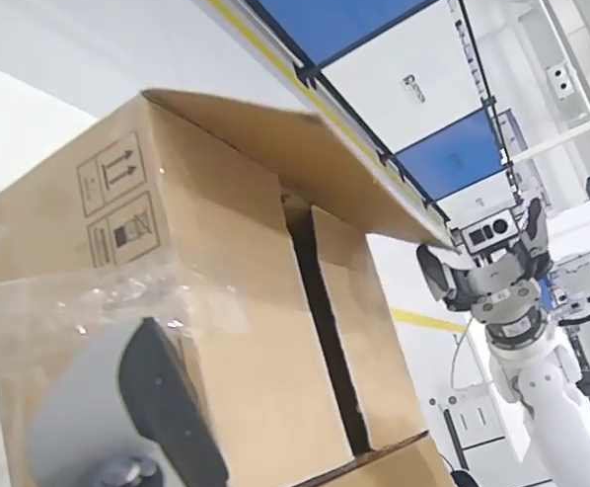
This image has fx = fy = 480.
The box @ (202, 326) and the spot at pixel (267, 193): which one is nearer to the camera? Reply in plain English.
Looking at the box @ (202, 326) and the spot at pixel (267, 193), what sits nearer the lens is the box @ (202, 326).
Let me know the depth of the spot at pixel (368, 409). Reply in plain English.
From the lens, the spot at pixel (368, 409) is about 382 millimeters away.
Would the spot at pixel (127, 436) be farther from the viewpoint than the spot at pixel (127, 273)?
nope
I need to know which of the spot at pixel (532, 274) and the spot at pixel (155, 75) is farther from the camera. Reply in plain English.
In this photo, of the spot at pixel (532, 274) and the spot at pixel (155, 75), the more distant one is the spot at pixel (155, 75).
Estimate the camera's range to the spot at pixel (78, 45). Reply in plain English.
The depth of the spot at pixel (78, 45) is 1636 millimeters.
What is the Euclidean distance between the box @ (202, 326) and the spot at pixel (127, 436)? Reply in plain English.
A straight line from the box @ (202, 326) to the spot at pixel (127, 436) would be 169 millimeters long.
